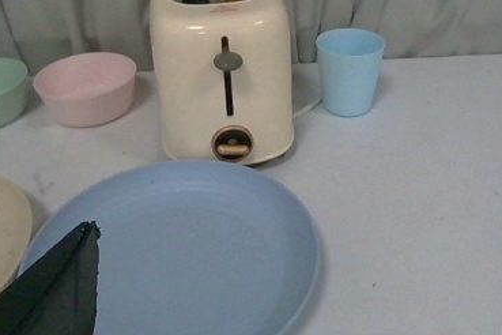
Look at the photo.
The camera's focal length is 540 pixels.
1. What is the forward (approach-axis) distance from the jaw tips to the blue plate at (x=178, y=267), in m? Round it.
The fingertips would draw level with the blue plate at (x=178, y=267) after a forward move of 0.23 metres.
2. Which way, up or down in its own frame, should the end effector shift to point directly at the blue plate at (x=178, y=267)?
In the end effector's frame, pointing straight at the blue plate at (x=178, y=267) requires the gripper to move down.
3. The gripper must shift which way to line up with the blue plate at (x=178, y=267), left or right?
Relative to the gripper, the blue plate at (x=178, y=267) is on the left.
